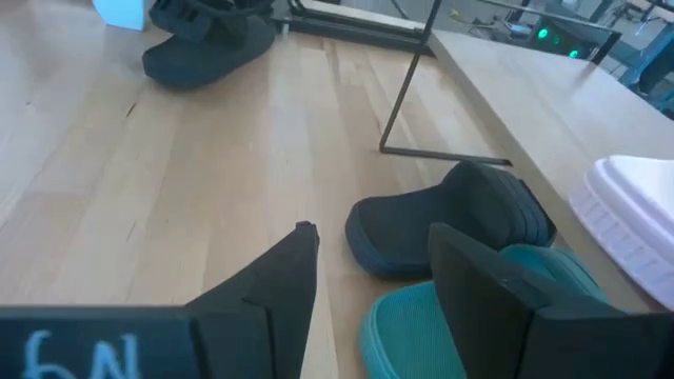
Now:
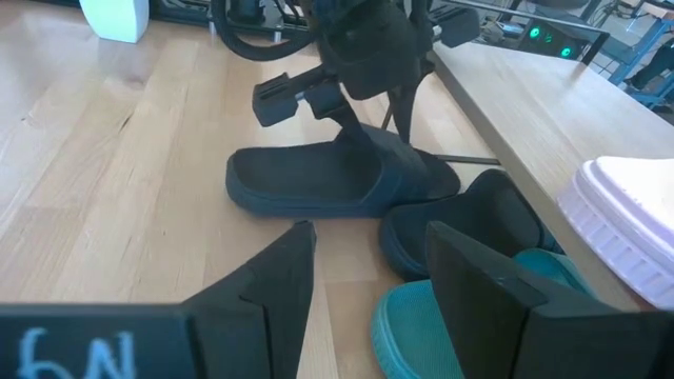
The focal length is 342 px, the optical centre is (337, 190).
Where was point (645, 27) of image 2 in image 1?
[654, 32]
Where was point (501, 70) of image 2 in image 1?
[512, 66]
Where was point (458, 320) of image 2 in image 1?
on the gripper
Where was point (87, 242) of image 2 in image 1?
[90, 228]
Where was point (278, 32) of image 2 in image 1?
[286, 24]
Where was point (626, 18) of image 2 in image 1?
[635, 22]
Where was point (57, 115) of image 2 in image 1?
[62, 100]
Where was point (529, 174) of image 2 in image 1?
[539, 171]
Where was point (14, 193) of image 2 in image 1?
[17, 176]
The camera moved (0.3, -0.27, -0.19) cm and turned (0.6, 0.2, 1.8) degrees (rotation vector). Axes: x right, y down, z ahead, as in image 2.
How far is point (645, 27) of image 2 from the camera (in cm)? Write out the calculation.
Same point in image 1: (654, 32)
Lens distortion: small
Corrected for the turn = (654, 32) rotated by (-0.6, -0.2, -1.8) degrees = (645, 27)
Shift in x = 645 - 645 = 0 px, too small to triangulate
Depth ≈ 284.6 cm
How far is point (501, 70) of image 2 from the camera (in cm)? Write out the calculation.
Same point in image 1: (512, 66)
Lens distortion: small
Corrected for the turn = (512, 66) rotated by (-0.6, -0.2, -1.8) degrees = (506, 65)
Shift in x = 506 - 501 = 5 px, too small to triangulate
Depth ≈ 27.6 cm
